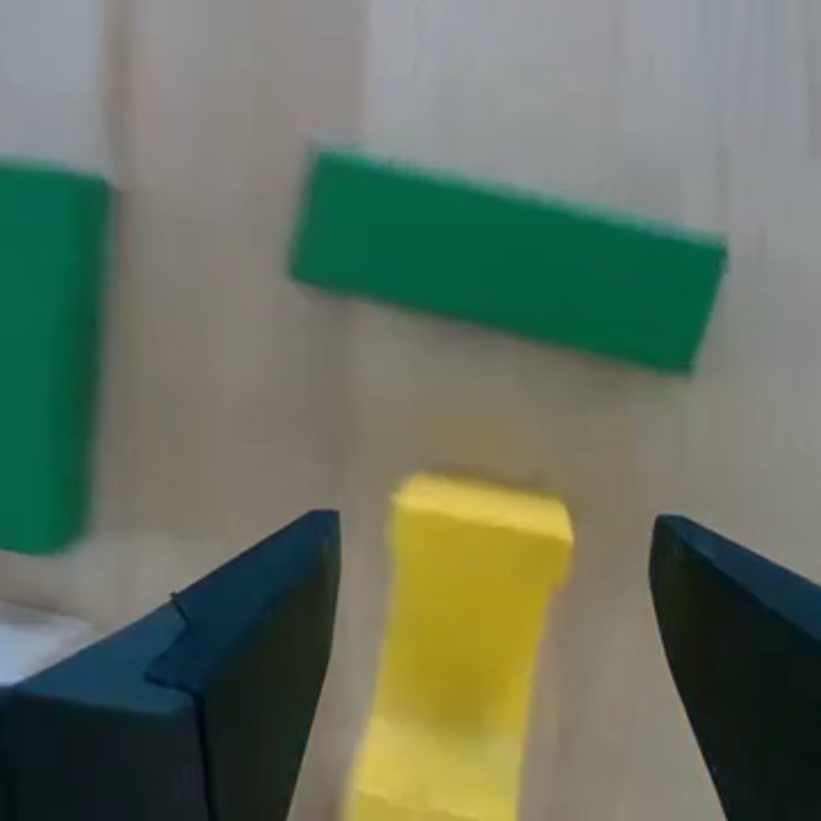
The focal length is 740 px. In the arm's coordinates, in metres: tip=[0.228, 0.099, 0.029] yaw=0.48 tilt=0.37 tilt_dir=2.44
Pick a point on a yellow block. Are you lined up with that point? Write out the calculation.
Yellow block: at (470, 605)
Going straight down, the gripper lands at: (506, 523)
Error right in the image: about -0.007 m
Error up in the image: about -0.015 m
Image right, in the arm's axes = (cos(yaw), sin(yaw)) = (cos(0.48), sin(0.48)) = (0.887, 0.462)
Image up, in the arm's axes = (-sin(yaw), cos(yaw)) = (-0.462, 0.887)
Move = error right * image right + error up * image up = -0.007 * (0.887, 0.462) + (-0.015) * (-0.462, 0.887) = (0.001, -0.017) m
Goal = tip + move = (0.228, 0.099) + (0.001, -0.017) = (0.229, 0.082) m
Length of the move = sqrt(0.001^2 + (-0.017)^2) = 0.017 m
Lined up (within 0.02 m)? 0.017 < 0.02, so yes
